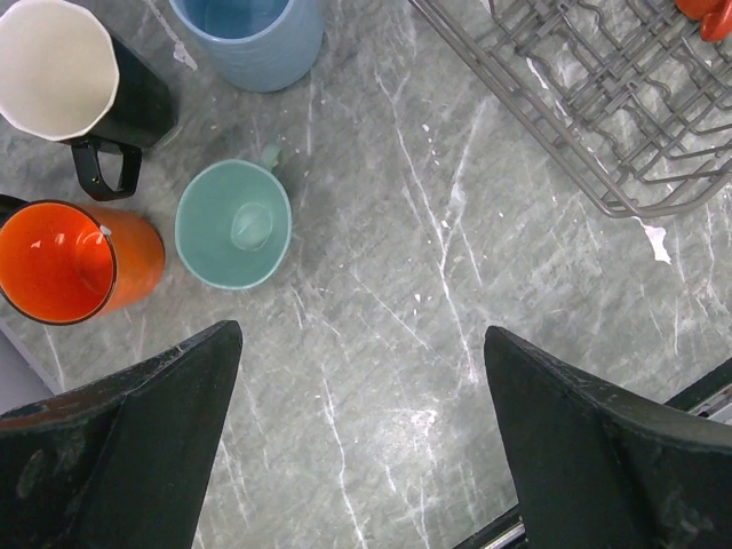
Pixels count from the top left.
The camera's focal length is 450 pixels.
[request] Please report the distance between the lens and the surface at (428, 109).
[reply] It's roughly 14.8 inches from the lens.
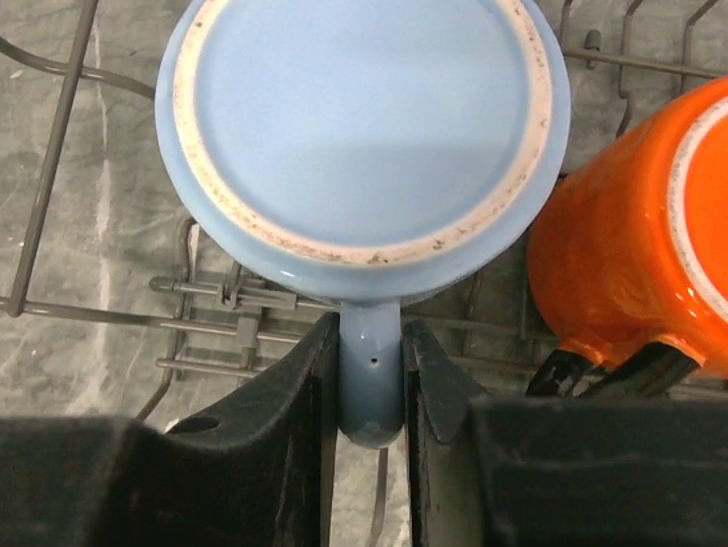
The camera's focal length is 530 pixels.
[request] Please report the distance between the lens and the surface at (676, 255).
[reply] It's roughly 4.8 inches from the lens.
